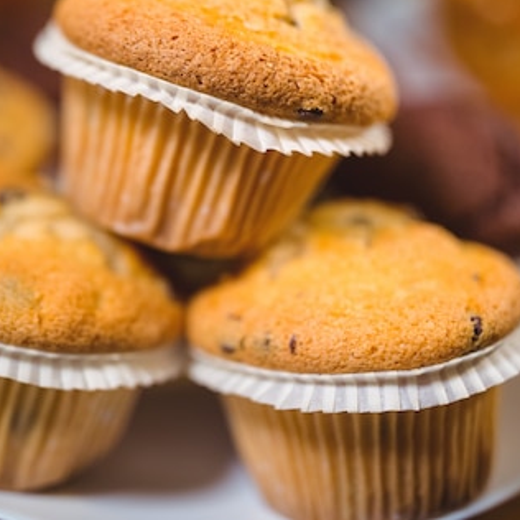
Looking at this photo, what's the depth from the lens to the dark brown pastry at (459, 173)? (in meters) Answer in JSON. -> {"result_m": 0.425}
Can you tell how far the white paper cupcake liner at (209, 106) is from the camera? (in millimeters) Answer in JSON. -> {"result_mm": 352}
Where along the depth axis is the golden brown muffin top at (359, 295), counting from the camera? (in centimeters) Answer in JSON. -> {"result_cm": 35.3}
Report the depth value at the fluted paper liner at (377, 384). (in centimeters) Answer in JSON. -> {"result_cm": 34.2}
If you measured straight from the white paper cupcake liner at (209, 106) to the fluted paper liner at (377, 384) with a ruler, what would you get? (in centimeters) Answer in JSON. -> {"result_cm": 6.5}
